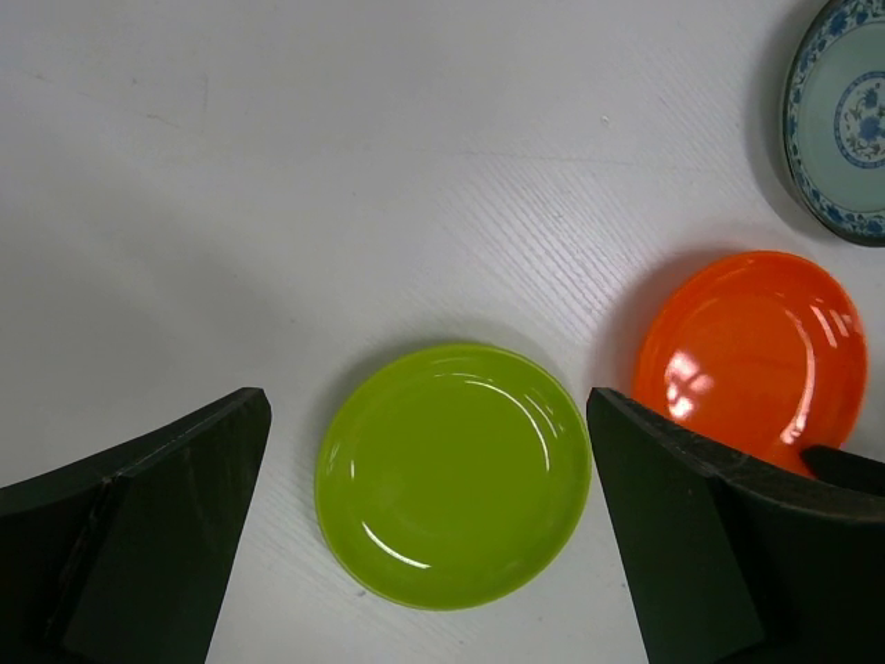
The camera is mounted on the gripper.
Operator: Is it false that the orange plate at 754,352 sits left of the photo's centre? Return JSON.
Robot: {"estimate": "yes"}
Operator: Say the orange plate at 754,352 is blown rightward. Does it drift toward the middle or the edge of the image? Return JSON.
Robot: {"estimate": "the edge"}
